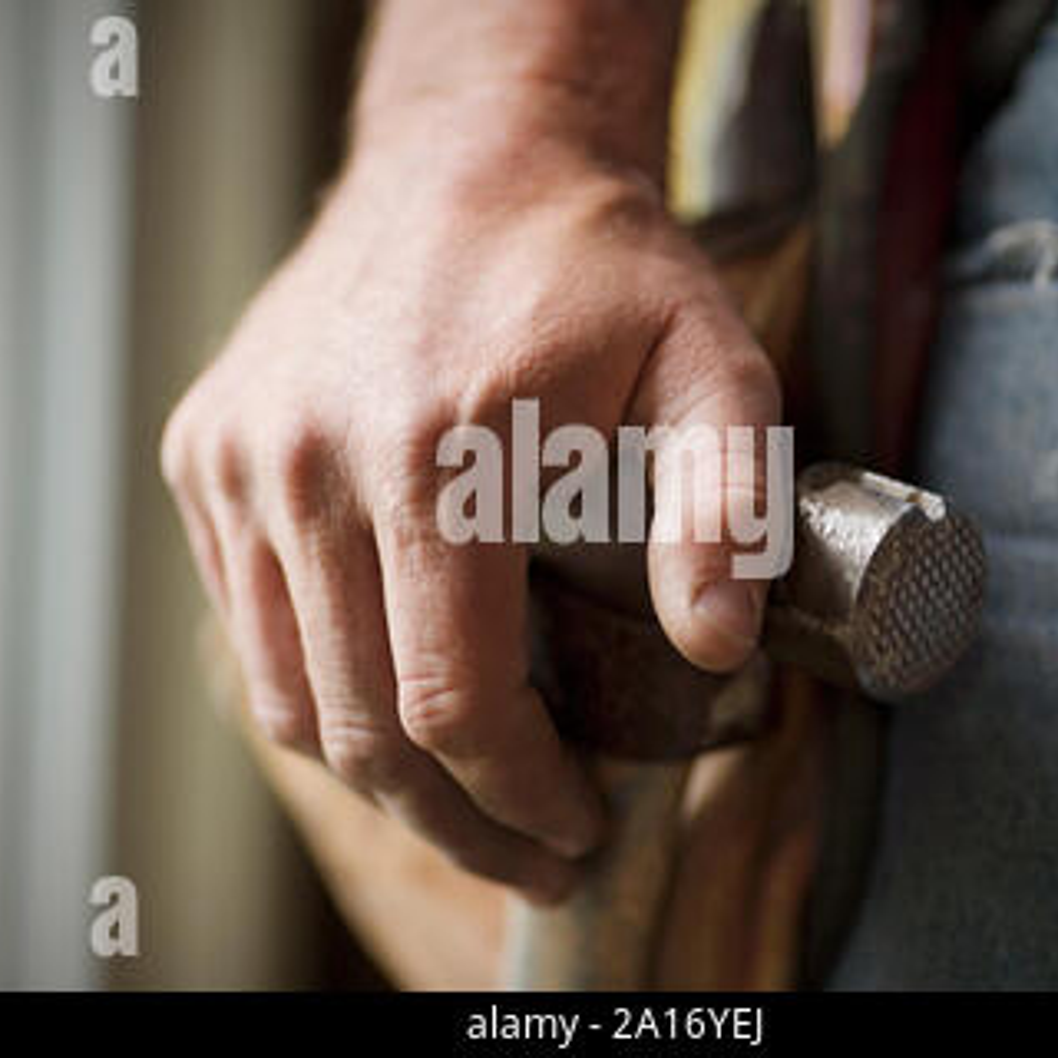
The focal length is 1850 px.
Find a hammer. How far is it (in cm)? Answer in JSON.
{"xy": [672, 709], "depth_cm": 32.2}
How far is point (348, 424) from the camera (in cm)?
29.8
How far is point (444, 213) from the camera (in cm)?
31.5
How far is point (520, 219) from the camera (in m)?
0.312
